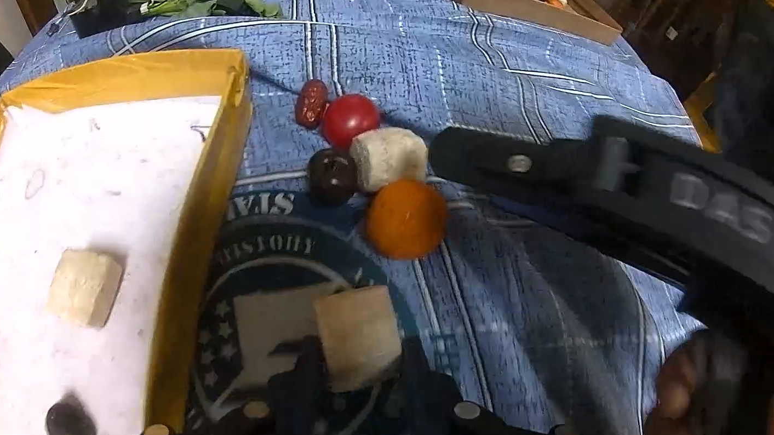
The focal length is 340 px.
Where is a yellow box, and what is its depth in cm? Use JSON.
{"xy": [198, 222], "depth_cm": 11.6}
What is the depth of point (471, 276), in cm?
15.1
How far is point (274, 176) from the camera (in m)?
0.162
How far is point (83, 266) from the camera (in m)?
0.105
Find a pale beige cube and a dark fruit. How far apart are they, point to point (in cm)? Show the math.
Pale beige cube: pixel (357, 336), depth: about 10.6 cm
Dark fruit: pixel (332, 174), depth: about 14.3 cm
Offset across the image: about 6.3 cm
Depth offset = 14.3 - 10.6 = 3.7 cm
Total distance = sqrt(offset across the image^2 + depth offset^2) = sqrt(6.3^2 + 3.7^2) = 7.3 cm
